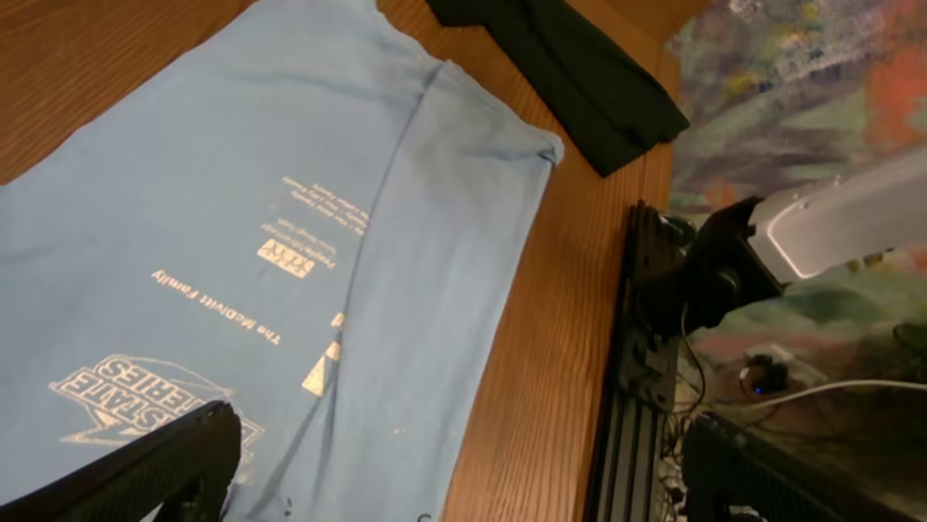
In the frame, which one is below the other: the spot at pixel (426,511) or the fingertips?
The spot at pixel (426,511).

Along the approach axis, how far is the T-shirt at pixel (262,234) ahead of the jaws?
Approx. 0.275 m.

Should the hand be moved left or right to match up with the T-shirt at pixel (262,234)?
Left!

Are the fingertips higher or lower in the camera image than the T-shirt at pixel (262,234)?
Lower.

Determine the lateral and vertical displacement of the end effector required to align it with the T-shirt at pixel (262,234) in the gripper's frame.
0.161 m to the left, 0.073 m down.

